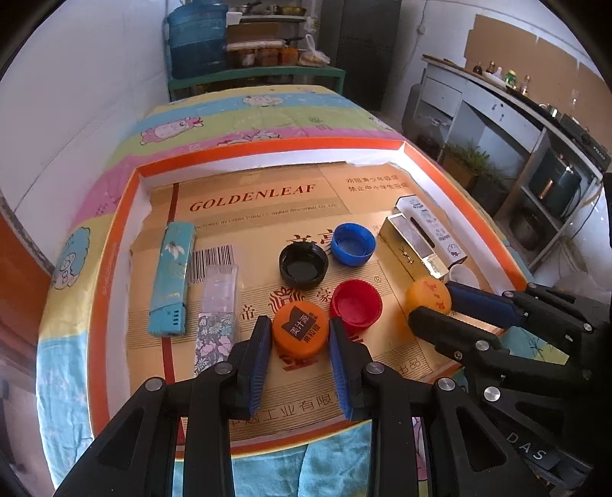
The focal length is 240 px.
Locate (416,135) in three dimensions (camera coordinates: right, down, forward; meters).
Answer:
(0.798, -0.874, 1.329)

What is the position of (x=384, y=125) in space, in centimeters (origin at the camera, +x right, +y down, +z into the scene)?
(15.6, -25.5, 36.9)

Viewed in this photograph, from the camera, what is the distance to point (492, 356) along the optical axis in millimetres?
68

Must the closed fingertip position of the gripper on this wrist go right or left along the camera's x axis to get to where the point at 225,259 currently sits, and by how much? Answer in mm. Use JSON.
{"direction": "left", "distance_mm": 51}

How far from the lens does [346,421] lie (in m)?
0.084

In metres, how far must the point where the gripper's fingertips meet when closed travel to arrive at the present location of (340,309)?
0.025

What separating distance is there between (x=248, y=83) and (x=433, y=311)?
195.6 centimetres

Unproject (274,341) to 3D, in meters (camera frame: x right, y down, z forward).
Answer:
(-0.015, 0.042, 0.120)

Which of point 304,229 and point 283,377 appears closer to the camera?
point 283,377

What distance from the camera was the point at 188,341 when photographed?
4.75 inches

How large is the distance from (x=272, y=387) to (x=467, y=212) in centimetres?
21.9

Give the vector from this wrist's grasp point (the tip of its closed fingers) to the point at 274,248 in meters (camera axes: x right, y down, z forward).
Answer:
(-0.019, -0.044, 0.034)

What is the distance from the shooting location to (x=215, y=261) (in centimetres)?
15.3

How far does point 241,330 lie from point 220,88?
183.7 centimetres

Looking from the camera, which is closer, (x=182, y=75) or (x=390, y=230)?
(x=390, y=230)

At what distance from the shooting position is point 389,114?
194.3cm

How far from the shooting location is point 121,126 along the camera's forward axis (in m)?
0.309

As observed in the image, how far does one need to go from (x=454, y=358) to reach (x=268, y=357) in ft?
0.307

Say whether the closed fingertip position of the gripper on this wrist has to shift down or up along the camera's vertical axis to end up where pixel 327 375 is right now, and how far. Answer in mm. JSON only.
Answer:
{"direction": "down", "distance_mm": 27}

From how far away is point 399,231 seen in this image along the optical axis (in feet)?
0.528

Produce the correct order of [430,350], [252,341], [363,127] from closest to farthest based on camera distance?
[252,341] < [430,350] < [363,127]

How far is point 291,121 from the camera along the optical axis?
1.074ft

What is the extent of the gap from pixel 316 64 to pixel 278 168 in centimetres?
103.4

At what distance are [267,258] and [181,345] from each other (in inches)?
3.14

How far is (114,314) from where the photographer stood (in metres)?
0.112

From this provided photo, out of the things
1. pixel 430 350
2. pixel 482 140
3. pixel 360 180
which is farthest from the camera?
pixel 482 140

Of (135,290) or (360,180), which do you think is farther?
(360,180)
